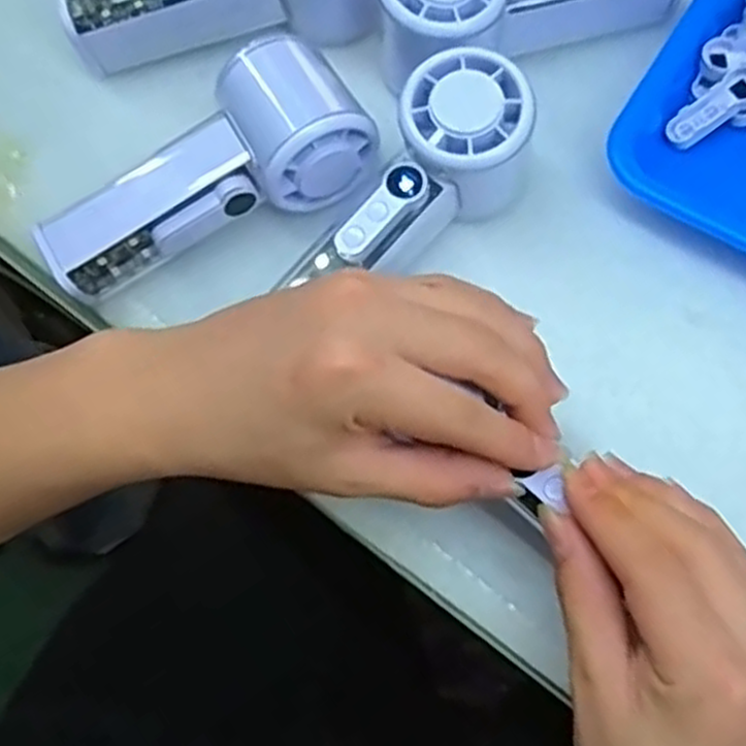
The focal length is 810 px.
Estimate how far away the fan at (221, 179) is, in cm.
36.9
